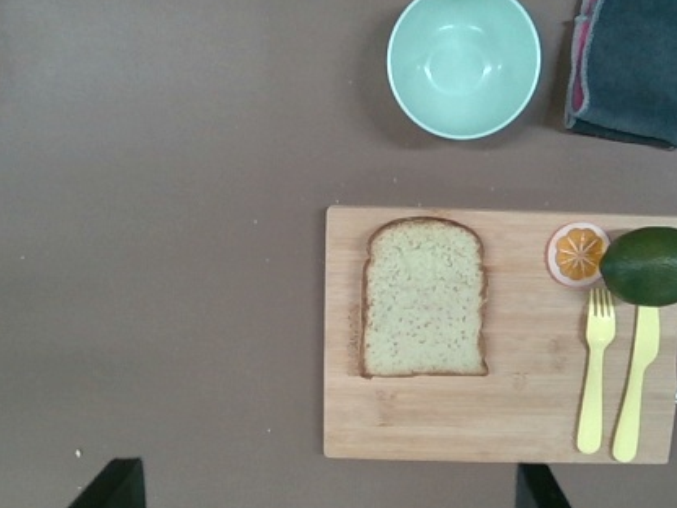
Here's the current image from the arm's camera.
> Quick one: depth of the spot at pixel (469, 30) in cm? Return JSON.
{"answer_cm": 50.9}
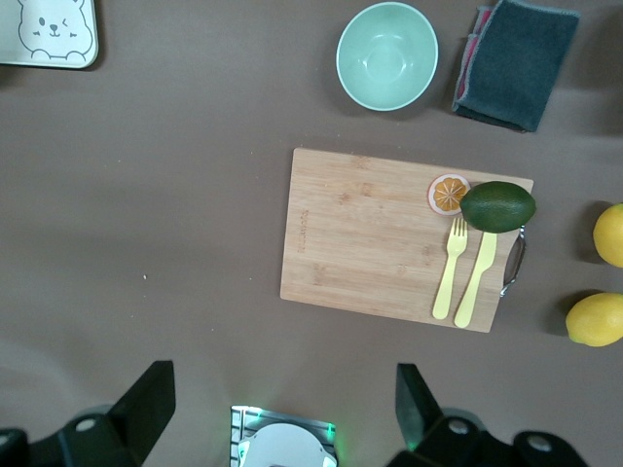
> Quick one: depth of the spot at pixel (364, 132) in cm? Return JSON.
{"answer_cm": 52.6}
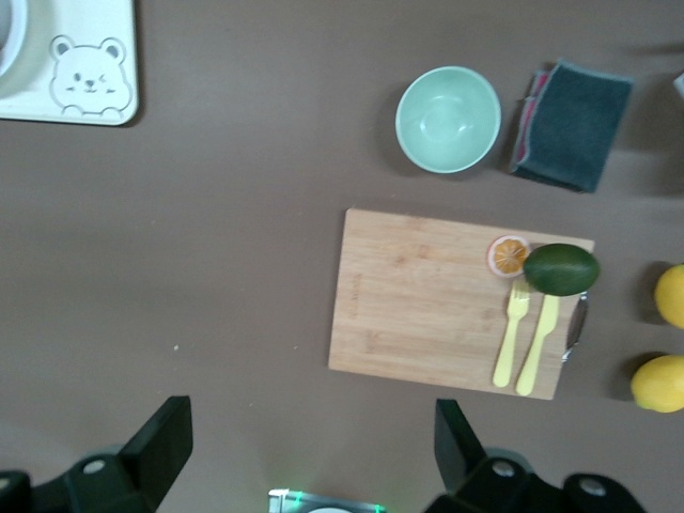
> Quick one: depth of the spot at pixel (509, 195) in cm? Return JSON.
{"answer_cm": 54.7}
